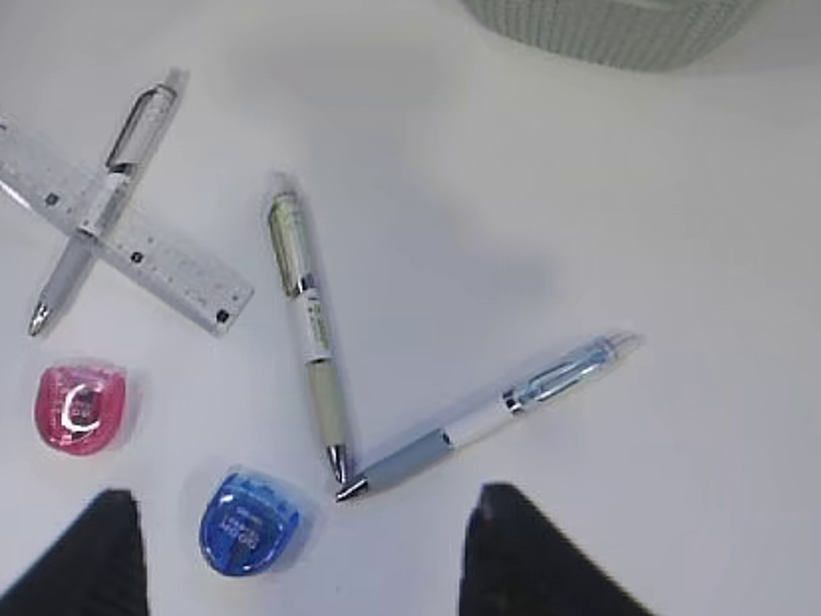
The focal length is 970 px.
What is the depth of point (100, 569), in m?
0.095
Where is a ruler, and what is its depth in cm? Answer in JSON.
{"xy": [169, 267], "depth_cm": 46.5}
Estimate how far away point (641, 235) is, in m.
0.447
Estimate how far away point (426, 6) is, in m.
0.488
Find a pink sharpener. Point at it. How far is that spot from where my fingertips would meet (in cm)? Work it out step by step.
Where the fingertips would meet: at (298, 513), depth ≈ 12.1 cm
Pink sharpener: at (80, 402), depth ≈ 43.7 cm
Forward = object depth - fingertip depth = 43.7 - 12.1 = 31.6 cm
Right of the fingertips ≈ -10.1 cm
Down from the fingertips ≈ 1.6 cm
Total distance = sqrt(forward^2 + right^2 + down^2) = sqrt(31.6^2 + (-10.1)^2 + 1.6^2) = 33.2 cm
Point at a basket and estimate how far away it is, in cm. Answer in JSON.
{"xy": [619, 18], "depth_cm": 40.9}
